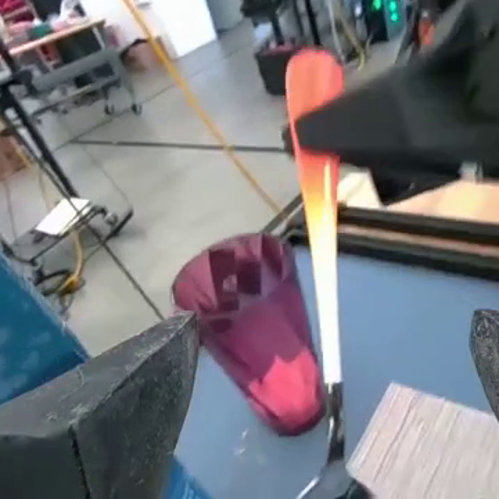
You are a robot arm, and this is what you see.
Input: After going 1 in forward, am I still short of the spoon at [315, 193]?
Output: yep
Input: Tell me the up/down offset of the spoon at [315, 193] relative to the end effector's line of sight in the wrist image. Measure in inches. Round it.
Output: up by 1 in
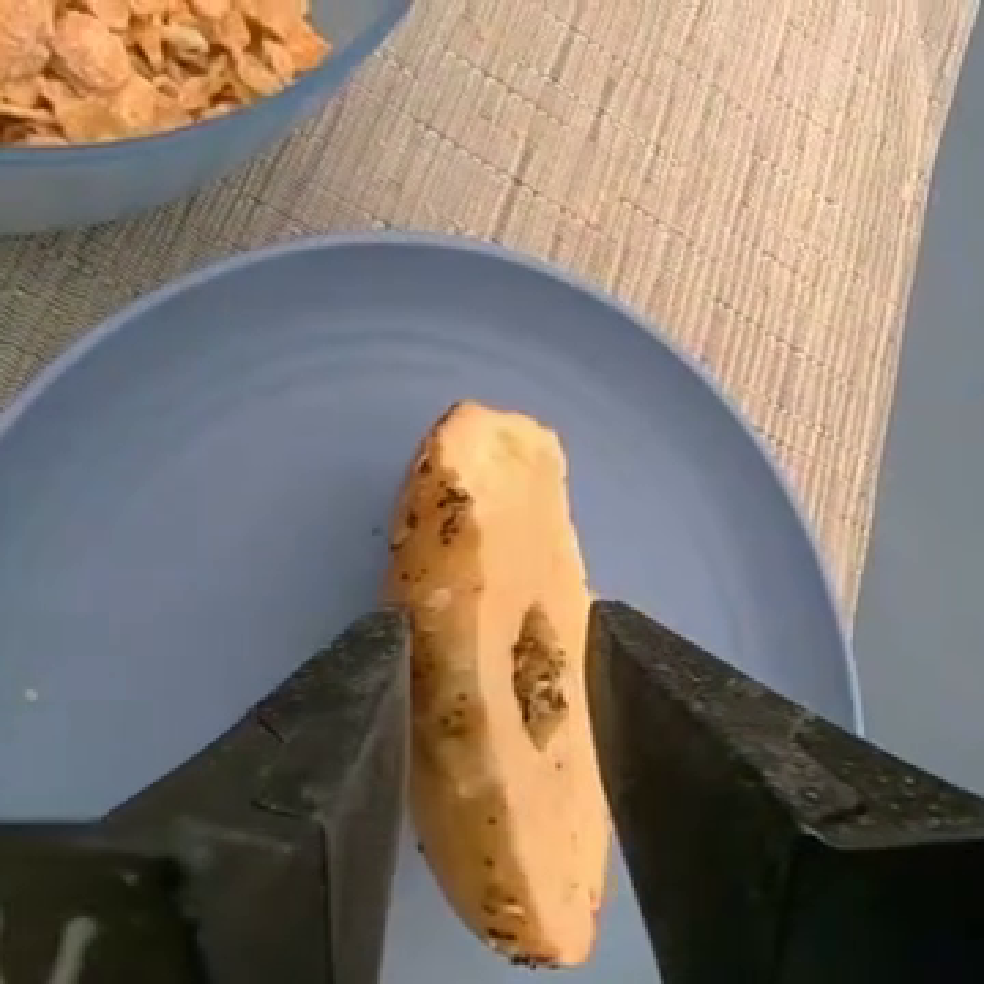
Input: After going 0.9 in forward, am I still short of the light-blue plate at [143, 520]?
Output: yep
